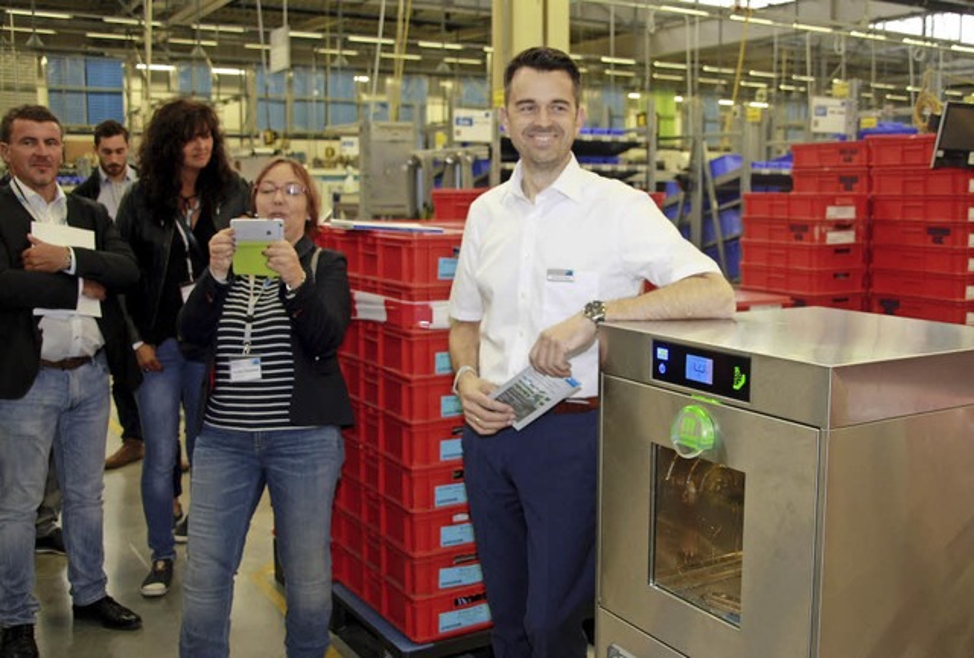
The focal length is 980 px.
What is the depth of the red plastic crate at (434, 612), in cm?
332.4
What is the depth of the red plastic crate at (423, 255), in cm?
319.3
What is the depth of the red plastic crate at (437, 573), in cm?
330.1
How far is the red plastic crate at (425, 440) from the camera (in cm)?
324.0
